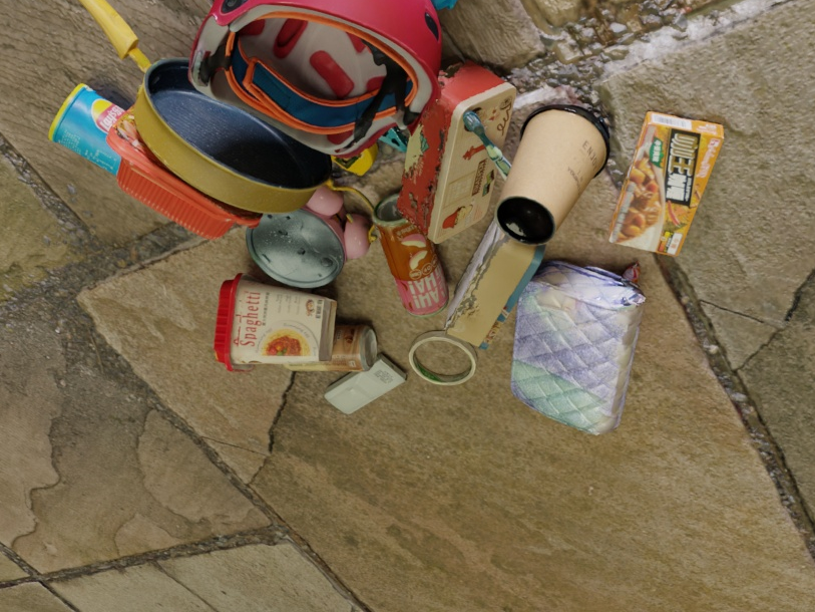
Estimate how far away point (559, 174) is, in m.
0.845
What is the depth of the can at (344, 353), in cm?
116.6
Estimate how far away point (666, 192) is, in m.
0.920
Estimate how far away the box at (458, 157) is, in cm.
91.7
